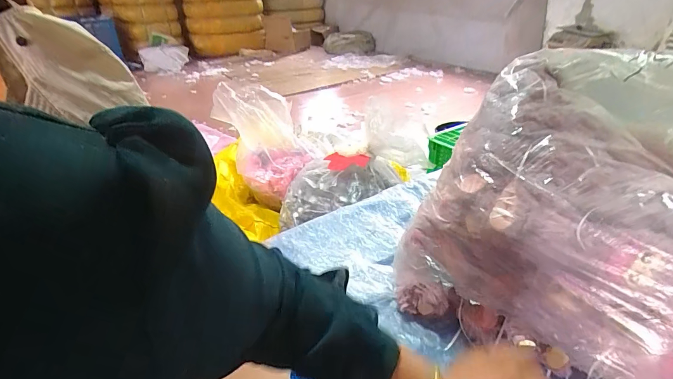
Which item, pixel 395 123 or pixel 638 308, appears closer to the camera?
pixel 638 308

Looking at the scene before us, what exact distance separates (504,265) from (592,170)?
0.160 metres

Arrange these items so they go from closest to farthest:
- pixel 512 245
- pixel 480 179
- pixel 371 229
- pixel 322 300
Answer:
1. pixel 322 300
2. pixel 512 245
3. pixel 480 179
4. pixel 371 229

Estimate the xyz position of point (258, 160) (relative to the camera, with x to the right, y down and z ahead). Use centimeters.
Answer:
(-30.1, -11.3, 136.2)

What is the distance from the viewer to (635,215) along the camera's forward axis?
1.258 feet

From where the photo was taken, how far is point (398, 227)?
770mm

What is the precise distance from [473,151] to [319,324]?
34.5cm

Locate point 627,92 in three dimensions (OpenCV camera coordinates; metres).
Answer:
(0.399, -0.133, 0.486)

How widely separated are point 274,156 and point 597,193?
3.759 ft

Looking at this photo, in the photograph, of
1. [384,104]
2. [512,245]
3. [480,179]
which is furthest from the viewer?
[384,104]

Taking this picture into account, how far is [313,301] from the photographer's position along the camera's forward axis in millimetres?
350

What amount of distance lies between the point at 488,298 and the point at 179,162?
18.19 inches

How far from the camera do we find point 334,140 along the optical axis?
1879 mm

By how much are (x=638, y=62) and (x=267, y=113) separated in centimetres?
114.3

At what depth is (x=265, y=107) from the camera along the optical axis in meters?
1.381

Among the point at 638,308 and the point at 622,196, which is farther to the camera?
the point at 622,196

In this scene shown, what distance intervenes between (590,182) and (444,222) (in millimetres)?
187

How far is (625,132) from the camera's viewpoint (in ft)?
1.667

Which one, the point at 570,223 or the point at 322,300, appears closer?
the point at 322,300

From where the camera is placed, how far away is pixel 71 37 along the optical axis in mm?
394

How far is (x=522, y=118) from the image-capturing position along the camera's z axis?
1.635 feet

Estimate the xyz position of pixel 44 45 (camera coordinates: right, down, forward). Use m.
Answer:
(-0.314, -0.155, 0.380)

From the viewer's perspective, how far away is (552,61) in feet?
1.836
